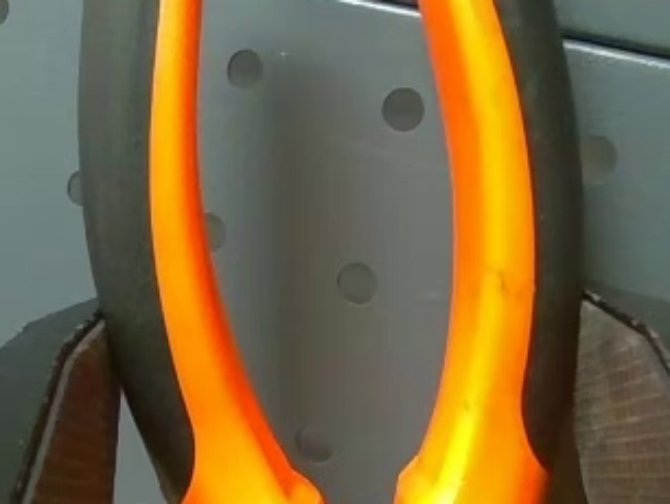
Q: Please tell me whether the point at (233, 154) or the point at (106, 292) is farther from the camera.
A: point at (233, 154)
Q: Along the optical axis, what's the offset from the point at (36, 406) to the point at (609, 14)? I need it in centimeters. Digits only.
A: 3.5
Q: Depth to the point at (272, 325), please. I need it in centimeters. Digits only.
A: 12.4
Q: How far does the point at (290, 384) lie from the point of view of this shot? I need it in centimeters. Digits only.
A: 12.3
